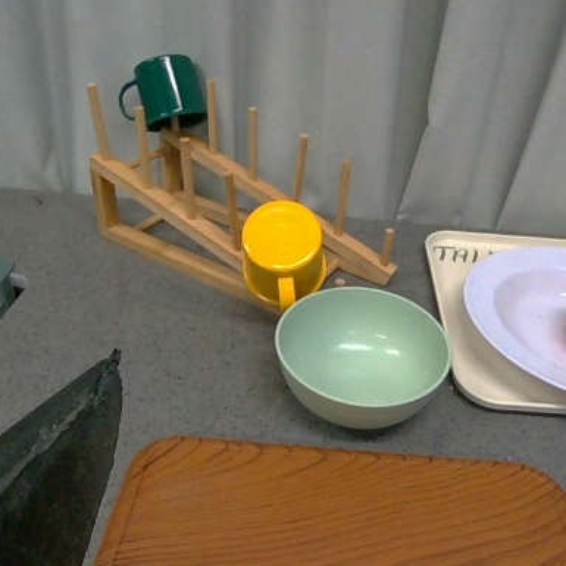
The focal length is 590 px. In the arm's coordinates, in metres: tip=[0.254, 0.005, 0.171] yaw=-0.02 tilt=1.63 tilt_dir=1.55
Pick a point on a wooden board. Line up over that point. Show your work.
Wooden board: at (227, 529)
Spot straight below the gripper: below the image
Error right in the image ≈ -0.053 m
Error up in the image ≈ 0.176 m
Image right, in the arm's axes = (cos(yaw), sin(yaw)) = (cos(-0.02), sin(-0.02)) = (1.000, -0.020)
Image up, in the arm's axes = (-sin(yaw), cos(yaw)) = (0.020, 1.000)
Move = error right * image right + error up * image up = -0.053 * (1.000, -0.020) + 0.176 * (0.020, 1.000) = (-0.049, 0.177) m
Target = tip + move = (0.254, 0.005) + (-0.049, 0.177) = (0.205, 0.182) m
Distance to move = sqrt((-0.049)^2 + 0.177^2) = 0.184 m
Lined up before moving (within 0.02 m)? 0.184 >= 0.02, so no
